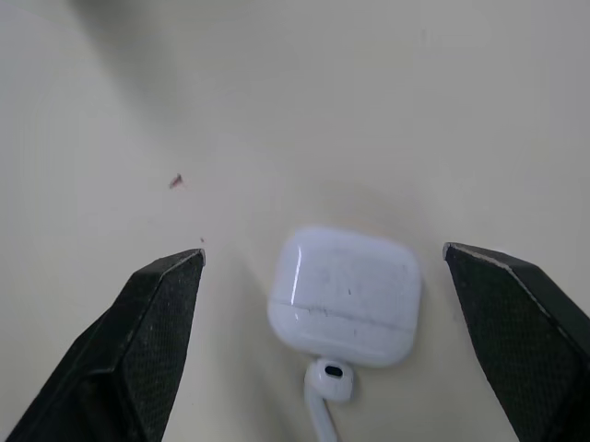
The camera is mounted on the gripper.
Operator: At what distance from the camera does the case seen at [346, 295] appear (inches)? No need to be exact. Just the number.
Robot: 5
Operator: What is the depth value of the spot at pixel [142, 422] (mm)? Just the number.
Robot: 63
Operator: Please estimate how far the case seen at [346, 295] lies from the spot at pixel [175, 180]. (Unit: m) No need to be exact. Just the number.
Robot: 0.08
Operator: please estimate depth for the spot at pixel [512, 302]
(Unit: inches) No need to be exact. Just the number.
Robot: 3
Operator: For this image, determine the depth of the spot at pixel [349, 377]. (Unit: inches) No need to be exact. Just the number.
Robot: 5
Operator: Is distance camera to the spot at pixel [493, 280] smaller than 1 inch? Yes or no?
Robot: no
